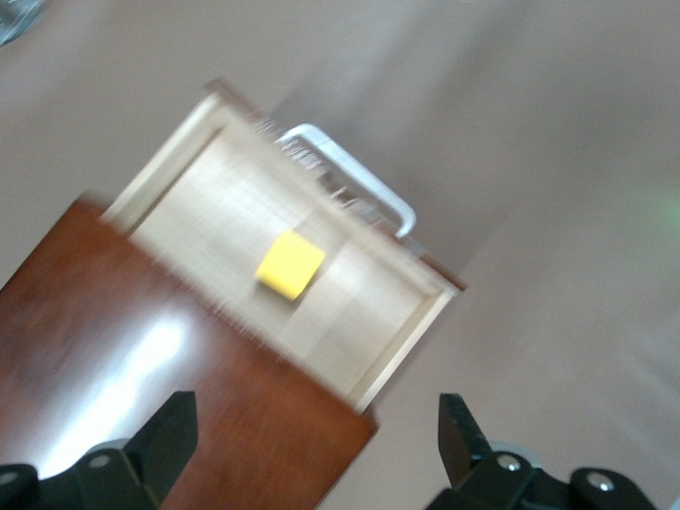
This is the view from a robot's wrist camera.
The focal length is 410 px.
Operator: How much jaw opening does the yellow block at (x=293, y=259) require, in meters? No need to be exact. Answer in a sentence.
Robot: Side to side, the width of the yellow block at (x=293, y=259) is about 0.05 m.
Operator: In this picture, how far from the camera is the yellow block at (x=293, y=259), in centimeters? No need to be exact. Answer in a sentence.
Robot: The z-distance from the camera to the yellow block at (x=293, y=259) is 45 cm.
